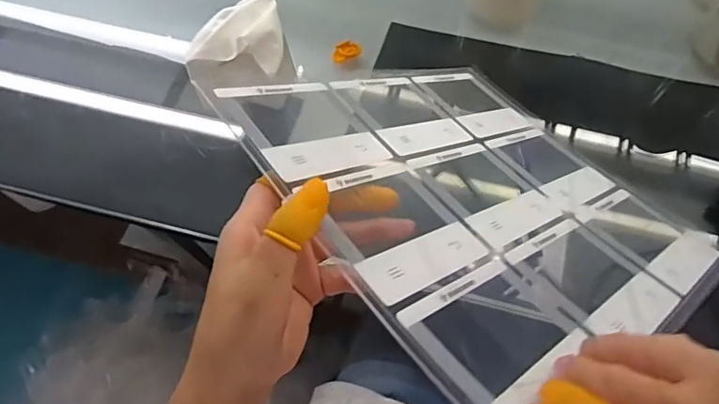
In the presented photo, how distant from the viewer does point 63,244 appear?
1.332 m

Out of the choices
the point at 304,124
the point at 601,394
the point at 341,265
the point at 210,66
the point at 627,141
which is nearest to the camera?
the point at 601,394

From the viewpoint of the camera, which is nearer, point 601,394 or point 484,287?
point 601,394

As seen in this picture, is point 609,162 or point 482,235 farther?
point 609,162

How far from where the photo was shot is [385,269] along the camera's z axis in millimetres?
274

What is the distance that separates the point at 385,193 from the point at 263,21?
0.273 metres

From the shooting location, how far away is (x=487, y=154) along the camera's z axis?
1.306 feet

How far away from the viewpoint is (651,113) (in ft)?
2.575

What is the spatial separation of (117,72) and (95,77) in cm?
7.1

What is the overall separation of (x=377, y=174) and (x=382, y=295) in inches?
3.77

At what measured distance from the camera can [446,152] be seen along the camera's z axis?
1.249ft

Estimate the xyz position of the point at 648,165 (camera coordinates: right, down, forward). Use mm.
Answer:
(483, -61, 825)

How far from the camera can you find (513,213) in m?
0.347

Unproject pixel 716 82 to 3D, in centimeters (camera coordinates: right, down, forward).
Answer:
(46.2, -15.5, 62.9)

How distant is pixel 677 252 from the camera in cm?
36.5

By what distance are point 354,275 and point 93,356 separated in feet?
2.707

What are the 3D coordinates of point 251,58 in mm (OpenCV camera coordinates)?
(-104, -142, 524)

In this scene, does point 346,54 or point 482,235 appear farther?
point 346,54

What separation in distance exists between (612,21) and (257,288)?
602mm

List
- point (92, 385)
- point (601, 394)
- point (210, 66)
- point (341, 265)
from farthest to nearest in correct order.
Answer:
point (92, 385)
point (210, 66)
point (341, 265)
point (601, 394)

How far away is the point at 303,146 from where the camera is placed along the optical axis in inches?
12.77

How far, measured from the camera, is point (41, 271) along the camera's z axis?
4.327 feet

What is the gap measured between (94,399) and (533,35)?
874mm
